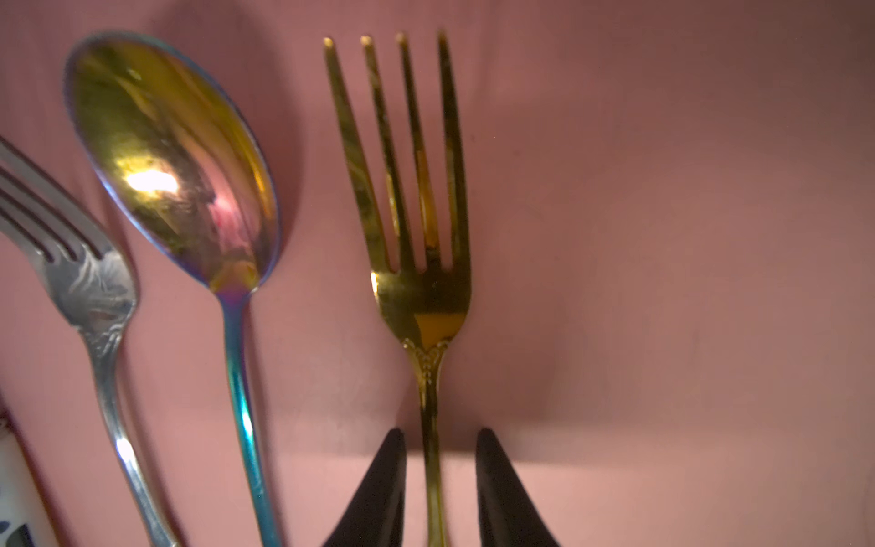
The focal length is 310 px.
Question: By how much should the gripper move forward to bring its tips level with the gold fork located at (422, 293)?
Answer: 0.8 cm

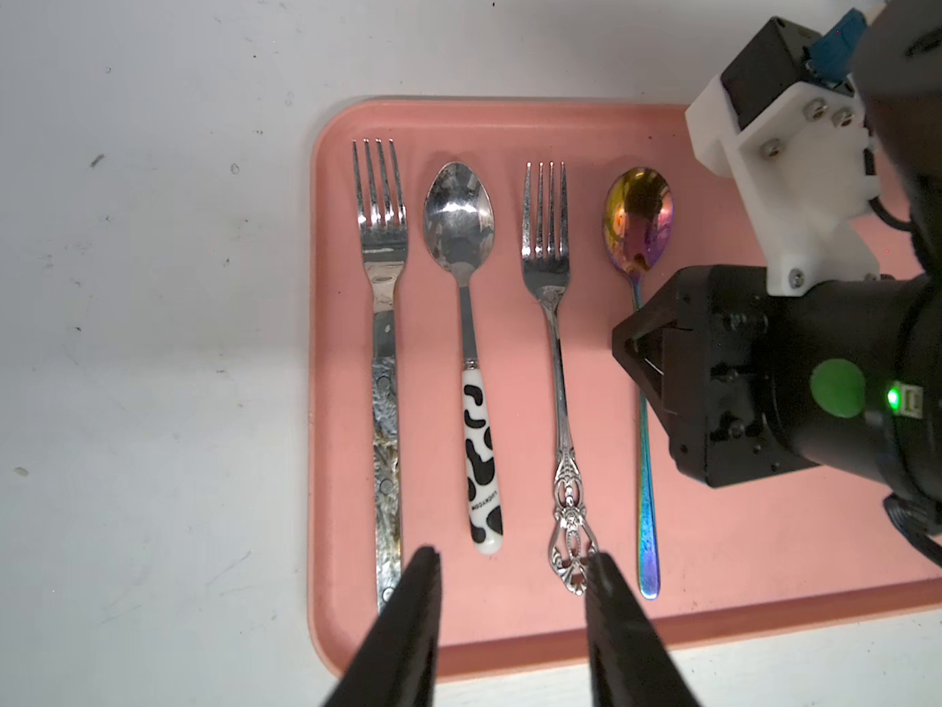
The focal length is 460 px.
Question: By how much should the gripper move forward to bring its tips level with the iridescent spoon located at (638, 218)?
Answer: 17.4 cm

